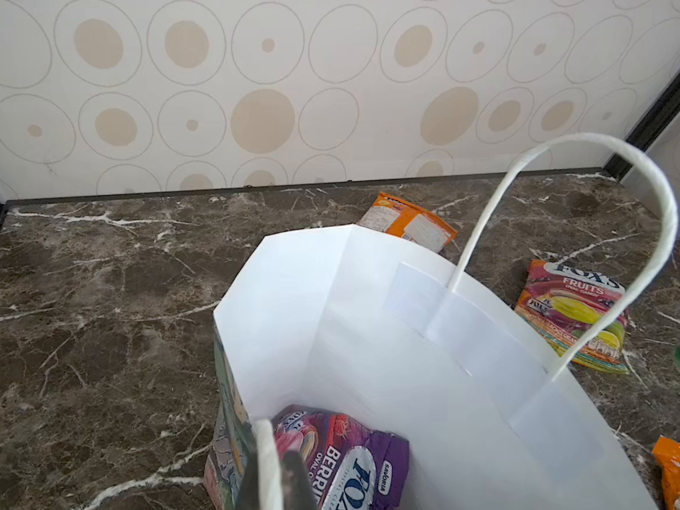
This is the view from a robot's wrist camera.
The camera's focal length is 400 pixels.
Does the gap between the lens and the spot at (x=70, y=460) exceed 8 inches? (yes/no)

yes

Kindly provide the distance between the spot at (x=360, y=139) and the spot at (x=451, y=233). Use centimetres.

Somewhere around 21.6 centimetres.

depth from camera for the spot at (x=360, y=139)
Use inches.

27.8 inches.

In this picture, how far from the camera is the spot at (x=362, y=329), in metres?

The spot at (x=362, y=329) sits about 0.289 metres away.

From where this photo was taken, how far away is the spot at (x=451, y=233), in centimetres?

The depth is 65.7 centimetres.

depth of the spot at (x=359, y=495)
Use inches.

Roughly 12.8 inches from the viewpoint.

